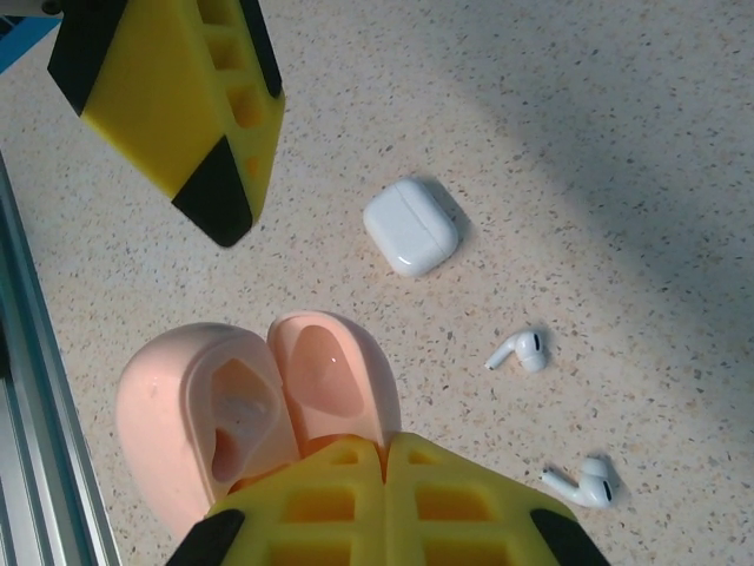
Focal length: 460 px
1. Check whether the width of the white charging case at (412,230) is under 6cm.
Yes.
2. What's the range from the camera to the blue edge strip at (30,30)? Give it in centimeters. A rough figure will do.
Roughly 52cm.
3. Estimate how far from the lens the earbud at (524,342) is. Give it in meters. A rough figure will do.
Roughly 0.24m.
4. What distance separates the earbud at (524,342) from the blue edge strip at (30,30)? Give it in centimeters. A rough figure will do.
Roughly 63cm.
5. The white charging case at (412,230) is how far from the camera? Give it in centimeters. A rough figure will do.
Roughly 27cm.
